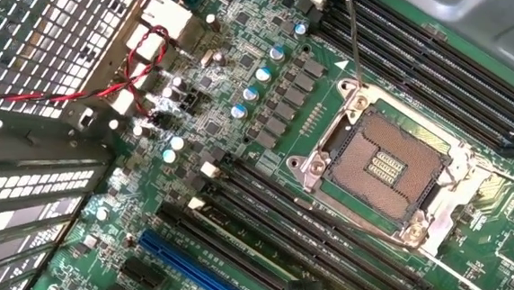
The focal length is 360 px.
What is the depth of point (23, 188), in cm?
15.7
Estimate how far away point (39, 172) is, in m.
0.161
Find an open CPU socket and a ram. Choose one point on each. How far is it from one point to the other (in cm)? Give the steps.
Open CPU socket: at (385, 162), depth ≈ 21.5 cm
Ram: at (274, 255), depth ≈ 20.9 cm
Difference in the image plane ≈ 8.7 cm
Depth difference = 21.5 − 20.9 = 0.6 cm
Total distance = √(difference in the image plane² + depth difference²) = √(8.7² + 0.6²) = 8.7 cm
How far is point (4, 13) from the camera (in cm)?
12.4
